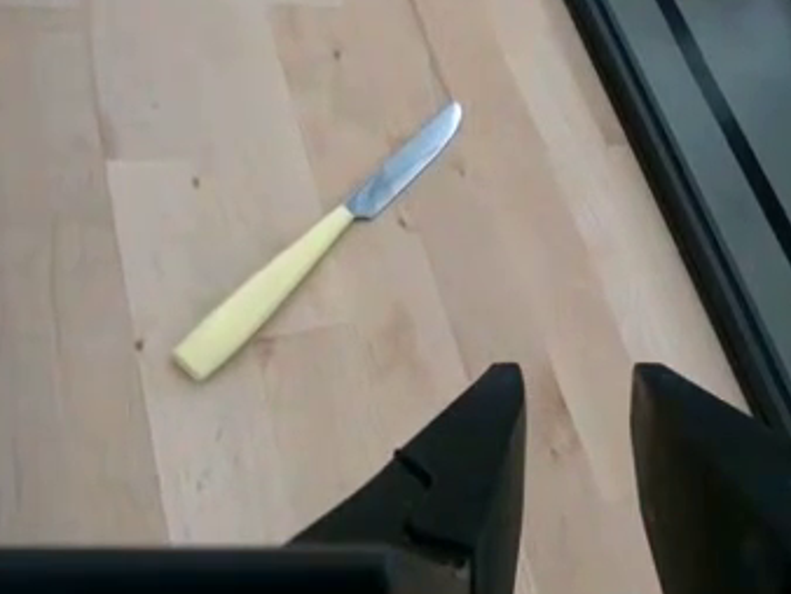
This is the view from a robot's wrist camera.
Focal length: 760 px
For the fingers to line up with the yellow-handled knife, the hand should shift 10.1 cm left.
The gripper's remaining advance to be level with the yellow-handled knife is 24.0 cm.
